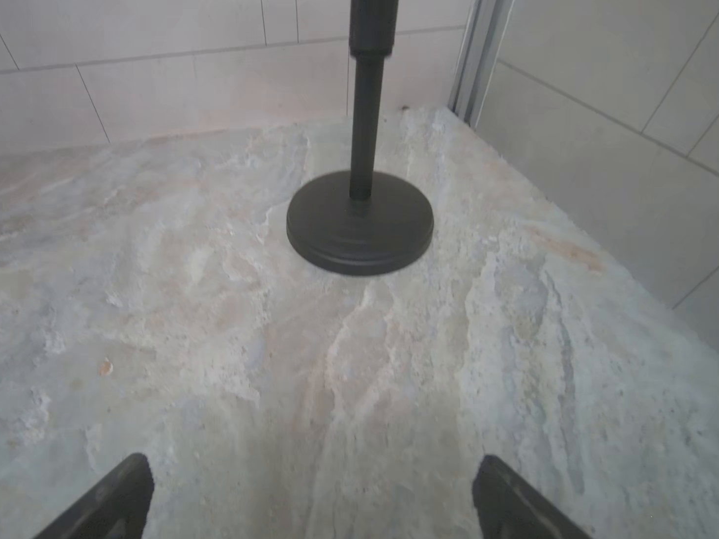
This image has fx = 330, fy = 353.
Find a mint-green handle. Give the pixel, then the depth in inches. mint-green handle not visible
